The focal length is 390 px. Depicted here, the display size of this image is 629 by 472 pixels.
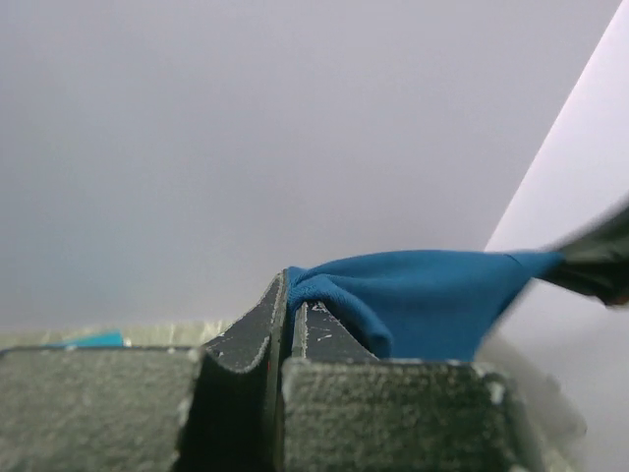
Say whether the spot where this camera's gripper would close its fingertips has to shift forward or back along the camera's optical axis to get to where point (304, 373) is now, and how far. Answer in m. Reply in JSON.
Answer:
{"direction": "back", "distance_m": 0.116}

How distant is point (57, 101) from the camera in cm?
55.8

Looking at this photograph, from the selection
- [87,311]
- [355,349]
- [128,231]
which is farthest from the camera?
[87,311]

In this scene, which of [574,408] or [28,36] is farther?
[574,408]

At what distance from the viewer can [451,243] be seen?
997mm

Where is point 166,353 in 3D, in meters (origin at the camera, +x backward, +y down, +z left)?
(-0.035, 0.010, 0.013)

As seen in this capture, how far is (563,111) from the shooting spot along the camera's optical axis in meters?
0.861

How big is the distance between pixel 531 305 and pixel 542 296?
3.7 cm

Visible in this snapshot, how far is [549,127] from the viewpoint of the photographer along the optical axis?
35.01 inches

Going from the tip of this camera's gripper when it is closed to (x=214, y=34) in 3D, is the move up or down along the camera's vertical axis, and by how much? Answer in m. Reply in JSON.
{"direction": "up", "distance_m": 0.324}

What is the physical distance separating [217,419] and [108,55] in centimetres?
64.3

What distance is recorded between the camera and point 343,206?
82.3 centimetres

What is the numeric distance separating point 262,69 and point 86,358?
658 mm

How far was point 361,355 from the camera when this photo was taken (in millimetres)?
77

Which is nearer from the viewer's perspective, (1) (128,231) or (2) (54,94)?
(2) (54,94)

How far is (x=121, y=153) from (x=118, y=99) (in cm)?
8.6

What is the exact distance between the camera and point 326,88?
0.673 meters

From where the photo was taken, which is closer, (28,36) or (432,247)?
(28,36)

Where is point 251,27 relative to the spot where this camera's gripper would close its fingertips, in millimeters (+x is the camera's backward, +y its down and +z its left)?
(-436, -341, 89)

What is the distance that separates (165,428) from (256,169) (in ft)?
2.309

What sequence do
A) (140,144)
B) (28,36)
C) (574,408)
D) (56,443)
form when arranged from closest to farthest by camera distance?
(56,443) < (28,36) < (140,144) < (574,408)

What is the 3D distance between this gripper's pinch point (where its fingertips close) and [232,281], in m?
0.710

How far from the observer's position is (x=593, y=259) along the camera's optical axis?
0.329 metres

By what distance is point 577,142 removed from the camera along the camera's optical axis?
831 millimetres

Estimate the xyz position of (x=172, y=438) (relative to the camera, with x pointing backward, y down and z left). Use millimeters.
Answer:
(-31, 16, 12)

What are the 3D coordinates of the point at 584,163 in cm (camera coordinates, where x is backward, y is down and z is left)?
(-81.7, -16.1, -58.3)

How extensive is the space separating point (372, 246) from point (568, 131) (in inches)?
19.86
